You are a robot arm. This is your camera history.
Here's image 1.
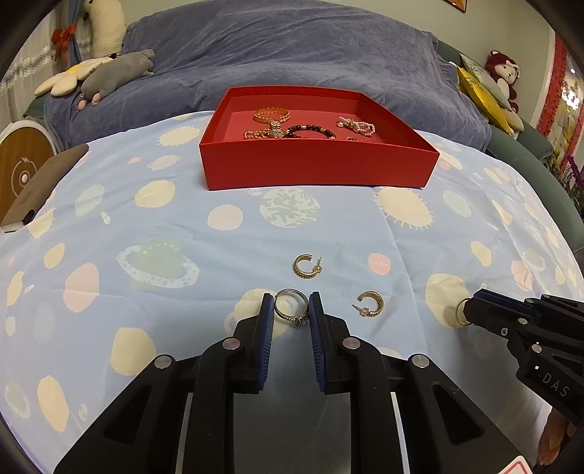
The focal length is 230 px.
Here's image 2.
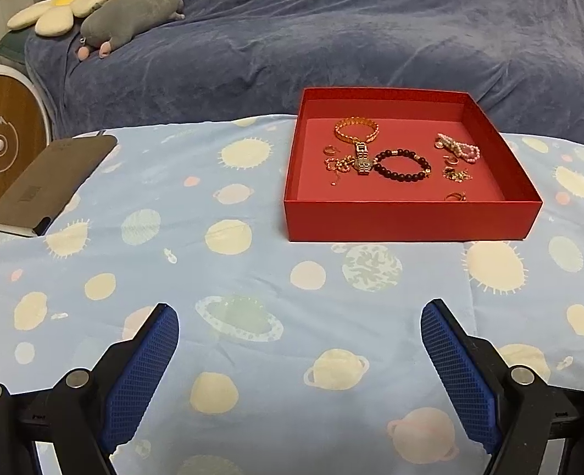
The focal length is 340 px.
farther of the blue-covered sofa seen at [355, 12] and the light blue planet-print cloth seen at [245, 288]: The blue-covered sofa
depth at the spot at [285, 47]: 78 centimeters
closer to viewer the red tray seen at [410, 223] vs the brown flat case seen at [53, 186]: The red tray
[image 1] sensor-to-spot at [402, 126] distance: 25 centimeters
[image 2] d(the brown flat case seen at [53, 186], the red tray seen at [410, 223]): 45 centimeters
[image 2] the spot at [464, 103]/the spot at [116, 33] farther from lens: The spot at [116, 33]
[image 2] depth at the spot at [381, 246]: 30 centimeters
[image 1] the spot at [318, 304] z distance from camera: 11 centimeters
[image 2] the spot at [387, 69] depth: 76 centimeters
